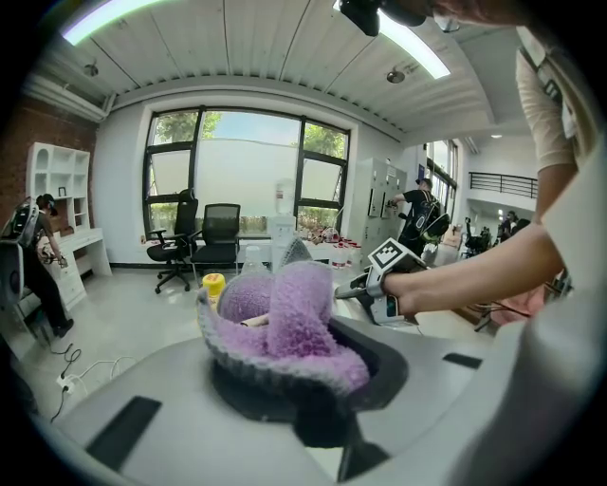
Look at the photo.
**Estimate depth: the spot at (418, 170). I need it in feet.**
around 9.5 ft

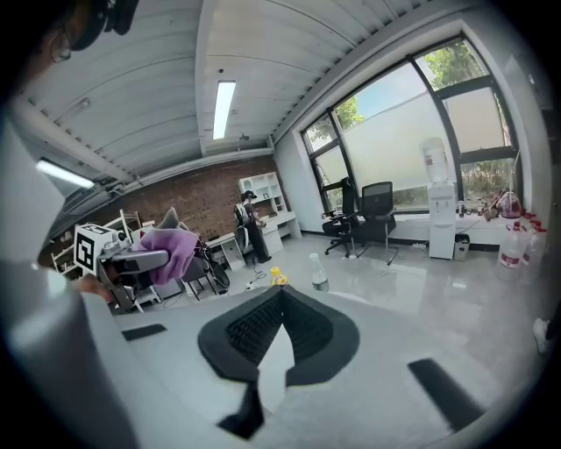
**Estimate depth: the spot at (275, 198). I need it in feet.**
around 12.3 ft

